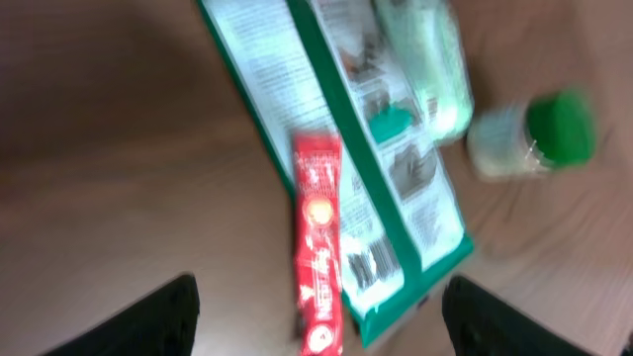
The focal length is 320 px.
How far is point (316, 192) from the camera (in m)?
0.211
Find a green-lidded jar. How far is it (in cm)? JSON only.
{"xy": [532, 137], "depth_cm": 26.7}
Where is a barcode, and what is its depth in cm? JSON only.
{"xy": [370, 272], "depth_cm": 23.4}
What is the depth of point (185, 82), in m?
0.198
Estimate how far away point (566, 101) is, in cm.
26.3
